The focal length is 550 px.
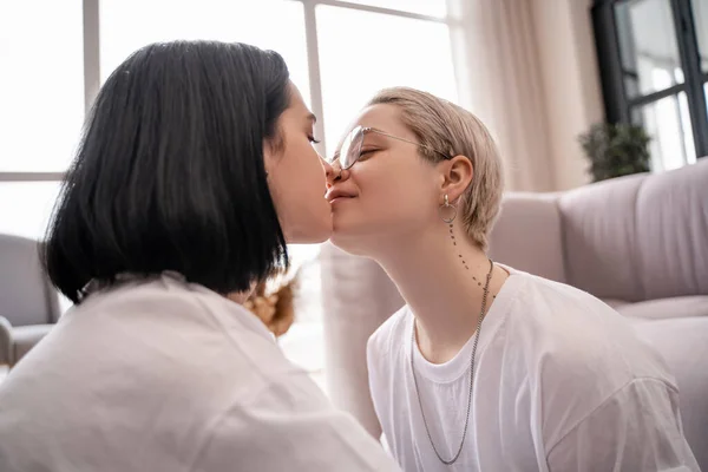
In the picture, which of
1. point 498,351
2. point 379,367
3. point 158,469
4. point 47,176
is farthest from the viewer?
point 47,176

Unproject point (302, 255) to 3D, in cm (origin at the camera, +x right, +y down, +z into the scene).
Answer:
(-27, 10, 287)

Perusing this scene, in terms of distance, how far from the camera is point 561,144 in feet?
16.4

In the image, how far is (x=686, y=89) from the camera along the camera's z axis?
13.9 feet

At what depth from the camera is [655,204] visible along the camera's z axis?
2.47 m

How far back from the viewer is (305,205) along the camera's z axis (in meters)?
0.85

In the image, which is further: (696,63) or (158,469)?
(696,63)

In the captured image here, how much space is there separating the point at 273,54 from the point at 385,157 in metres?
0.43

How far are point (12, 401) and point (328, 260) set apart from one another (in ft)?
6.47

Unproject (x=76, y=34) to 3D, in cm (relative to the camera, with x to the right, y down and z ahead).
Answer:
(-174, -126, 343)

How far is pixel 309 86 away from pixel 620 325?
3.49 meters

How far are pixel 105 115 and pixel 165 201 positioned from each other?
18 cm

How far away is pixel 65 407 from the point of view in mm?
479

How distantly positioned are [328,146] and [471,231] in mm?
2951

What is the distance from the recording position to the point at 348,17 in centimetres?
446

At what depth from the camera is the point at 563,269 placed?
276 centimetres

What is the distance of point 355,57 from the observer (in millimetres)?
4379

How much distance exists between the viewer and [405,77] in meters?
4.53

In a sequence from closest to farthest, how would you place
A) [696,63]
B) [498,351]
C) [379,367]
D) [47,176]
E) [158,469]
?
1. [158,469]
2. [498,351]
3. [379,367]
4. [47,176]
5. [696,63]

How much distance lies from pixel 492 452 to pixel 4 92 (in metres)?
3.43

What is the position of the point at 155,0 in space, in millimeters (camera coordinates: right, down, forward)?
(-1330, -1575, 3668)

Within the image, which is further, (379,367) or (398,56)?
(398,56)
